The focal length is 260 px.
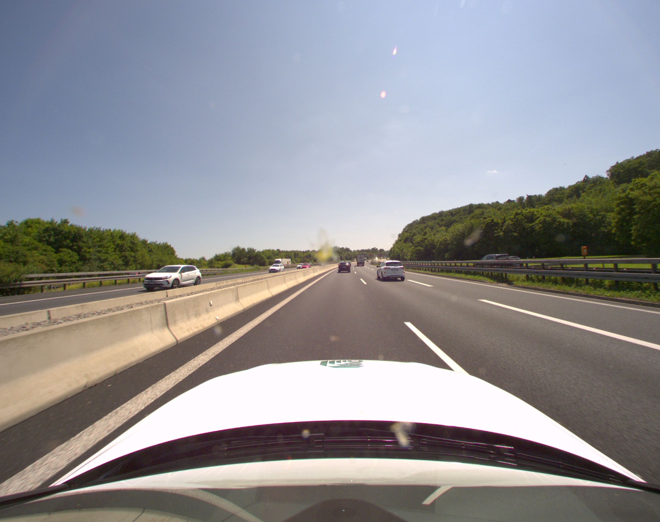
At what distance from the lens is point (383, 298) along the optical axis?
11.0 meters

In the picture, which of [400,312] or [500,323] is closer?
[500,323]

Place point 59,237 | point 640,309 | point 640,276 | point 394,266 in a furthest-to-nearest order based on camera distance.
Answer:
point 59,237 → point 394,266 → point 640,276 → point 640,309

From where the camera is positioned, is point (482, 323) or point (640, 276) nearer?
point (482, 323)

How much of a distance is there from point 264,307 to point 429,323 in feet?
17.8

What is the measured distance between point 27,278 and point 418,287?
23432 mm

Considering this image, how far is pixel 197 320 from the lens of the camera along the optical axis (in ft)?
20.0

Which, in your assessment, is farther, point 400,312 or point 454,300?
point 454,300

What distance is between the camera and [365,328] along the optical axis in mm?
5999

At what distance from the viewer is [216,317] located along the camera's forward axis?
6900 mm

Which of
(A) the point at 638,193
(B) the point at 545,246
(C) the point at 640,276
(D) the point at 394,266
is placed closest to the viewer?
(C) the point at 640,276

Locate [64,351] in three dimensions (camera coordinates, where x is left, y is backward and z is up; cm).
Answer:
(320, -330, -108)

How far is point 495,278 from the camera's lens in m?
19.0

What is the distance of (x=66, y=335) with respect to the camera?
3348 millimetres

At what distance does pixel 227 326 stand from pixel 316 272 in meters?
25.3

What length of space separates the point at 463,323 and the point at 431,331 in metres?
1.29

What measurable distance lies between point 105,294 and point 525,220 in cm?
9607

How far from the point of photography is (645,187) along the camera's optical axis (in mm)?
35195

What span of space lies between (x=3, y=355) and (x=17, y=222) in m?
77.9

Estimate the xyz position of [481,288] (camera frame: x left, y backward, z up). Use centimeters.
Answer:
(-844, -1438, -150)

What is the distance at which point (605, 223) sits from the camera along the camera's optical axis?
68070 millimetres

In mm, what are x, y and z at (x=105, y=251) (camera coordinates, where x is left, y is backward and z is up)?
(48382, -58537, 2072)

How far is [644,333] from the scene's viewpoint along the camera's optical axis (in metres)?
5.19
